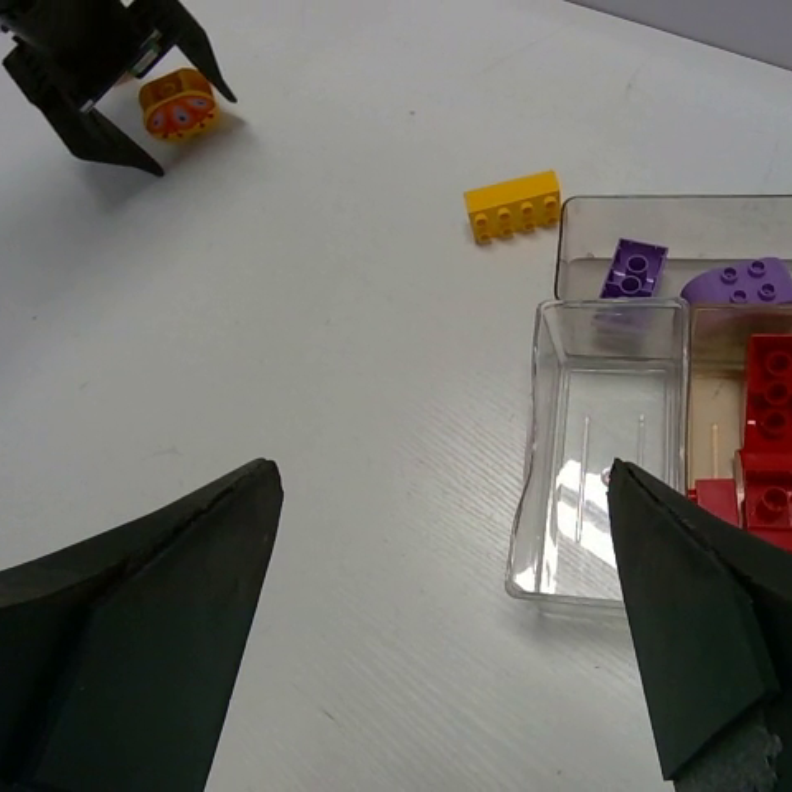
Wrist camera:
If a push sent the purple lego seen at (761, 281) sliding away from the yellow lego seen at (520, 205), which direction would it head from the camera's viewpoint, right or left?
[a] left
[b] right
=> b
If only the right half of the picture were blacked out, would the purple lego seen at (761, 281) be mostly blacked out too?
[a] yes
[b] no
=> a
